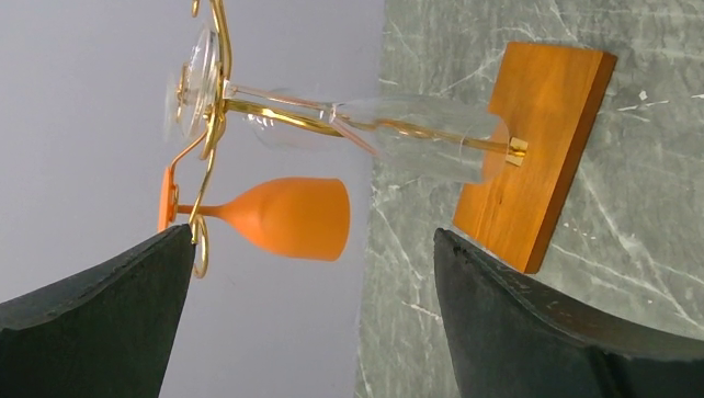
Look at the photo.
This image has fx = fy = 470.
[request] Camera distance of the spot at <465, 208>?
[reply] 54.5 cm
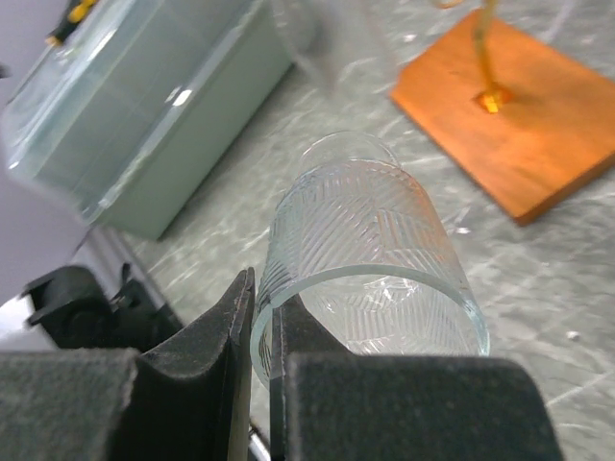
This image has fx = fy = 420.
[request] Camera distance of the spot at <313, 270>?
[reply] 12.1 cm
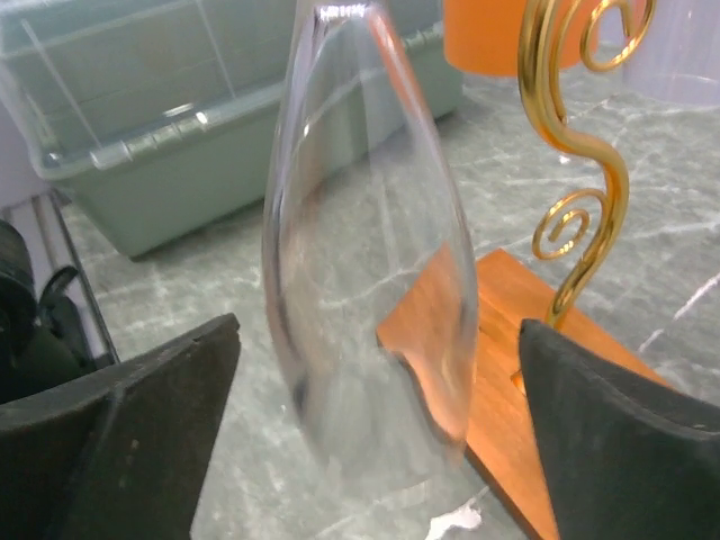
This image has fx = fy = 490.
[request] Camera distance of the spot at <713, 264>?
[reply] 35.4 cm
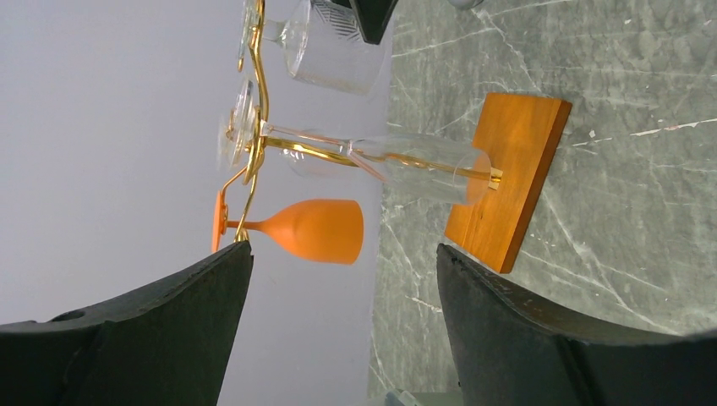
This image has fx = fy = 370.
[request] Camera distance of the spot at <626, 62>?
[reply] 35.4 cm
